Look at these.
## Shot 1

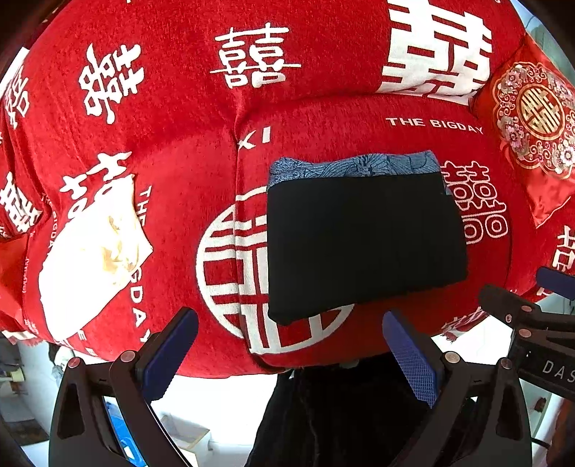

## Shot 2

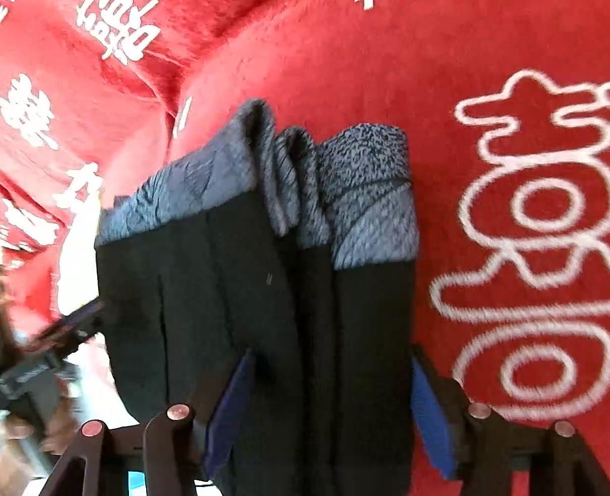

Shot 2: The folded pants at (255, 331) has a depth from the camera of 4.4 inches.
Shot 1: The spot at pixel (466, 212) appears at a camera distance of 12.1 inches.
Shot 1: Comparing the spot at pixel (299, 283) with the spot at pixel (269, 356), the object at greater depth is the spot at pixel (269, 356).
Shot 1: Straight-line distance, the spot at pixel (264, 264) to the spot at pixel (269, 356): 6.1 inches.
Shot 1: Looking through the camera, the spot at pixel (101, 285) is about 12.9 inches away.
